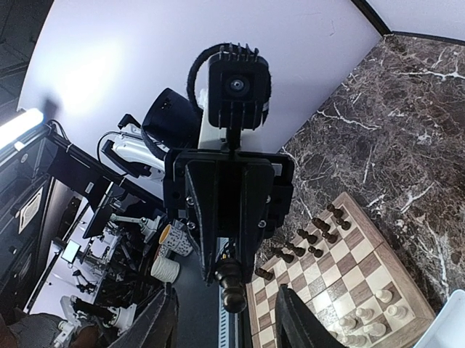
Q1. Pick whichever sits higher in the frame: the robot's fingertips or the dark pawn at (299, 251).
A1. The dark pawn at (299, 251)

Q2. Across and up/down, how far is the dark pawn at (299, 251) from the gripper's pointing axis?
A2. Right by 13.1 centimetres and down by 22.0 centimetres

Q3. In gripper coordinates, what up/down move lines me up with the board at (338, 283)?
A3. Down by 19.9 centimetres

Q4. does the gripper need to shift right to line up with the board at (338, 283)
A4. Yes

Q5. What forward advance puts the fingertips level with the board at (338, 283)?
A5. 16.0 centimetres

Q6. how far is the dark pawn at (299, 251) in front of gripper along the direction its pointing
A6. 25.8 centimetres

